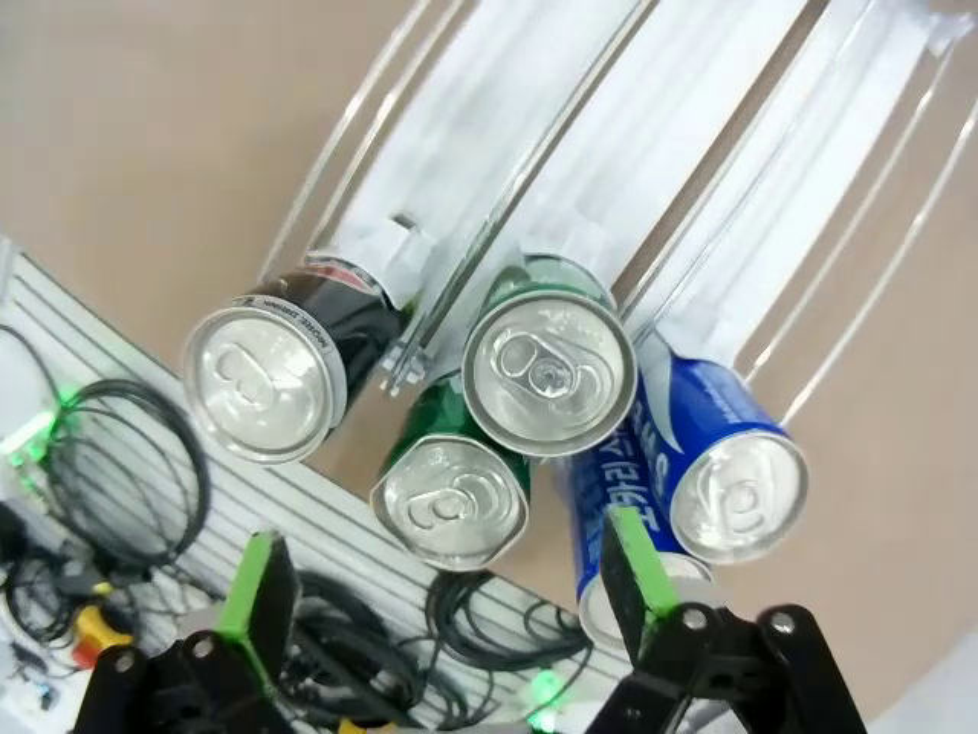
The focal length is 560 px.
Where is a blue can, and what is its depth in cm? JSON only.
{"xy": [728, 473], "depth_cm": 16.5}
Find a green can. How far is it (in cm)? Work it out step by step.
Position in the image: (547, 360)
Opposite edges: (476, 325), (633, 399)
Apparent size = sqrt((633 - 476)^2 + (399 - 325)^2) = 174 px
Real size ≈ 5.1 cm
Distance from the camera = focal length * real size / apparent size = 560 * 5.1 / 174 = 16.4 cm
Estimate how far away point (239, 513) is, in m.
0.540
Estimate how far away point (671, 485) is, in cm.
17.2
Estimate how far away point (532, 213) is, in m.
0.269
